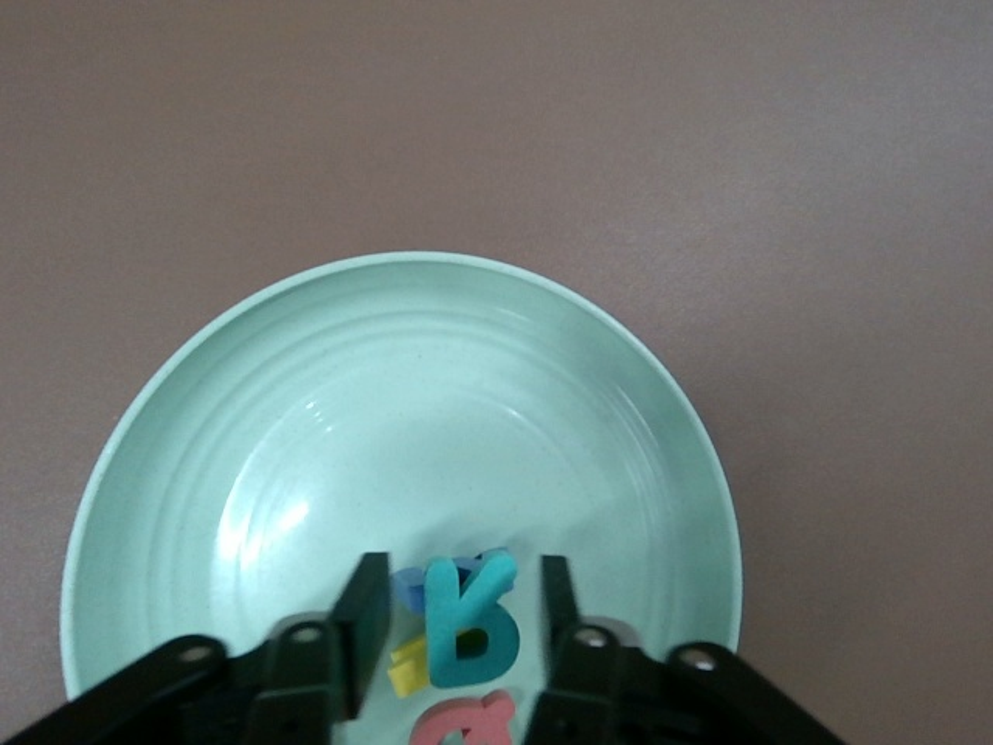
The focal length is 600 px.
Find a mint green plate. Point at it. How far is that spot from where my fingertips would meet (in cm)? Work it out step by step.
Where the fingertips would meet: pixel (463, 606), depth ≈ 16.4 cm
Mint green plate: pixel (419, 407), depth ≈ 21.0 cm
Ahead = object depth − fingertip depth = 21.0 − 16.4 = 4.6 cm
Right of the fingertips ≈ -1.8 cm
Down from the fingertips ≈ -5.2 cm
Straight-line distance = √(ahead² + right² + down²) = √(4.6² + (-1.8)² + (-5.2)²) = 7.2 cm
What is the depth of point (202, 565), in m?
0.189
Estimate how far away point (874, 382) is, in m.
0.245
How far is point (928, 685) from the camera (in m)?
0.227
